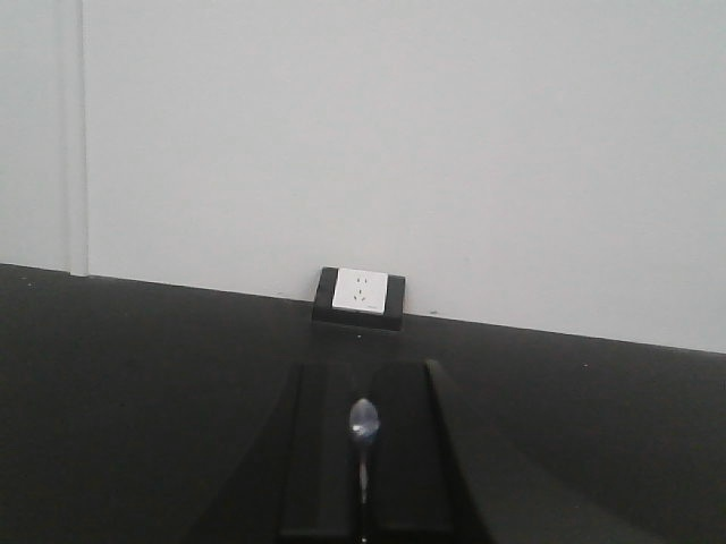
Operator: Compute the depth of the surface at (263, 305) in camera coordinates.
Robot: Maybe 949 millimetres.
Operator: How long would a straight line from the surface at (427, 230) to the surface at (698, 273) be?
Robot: Best guess: 448 millimetres.
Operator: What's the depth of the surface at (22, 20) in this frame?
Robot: 901 millimetres.
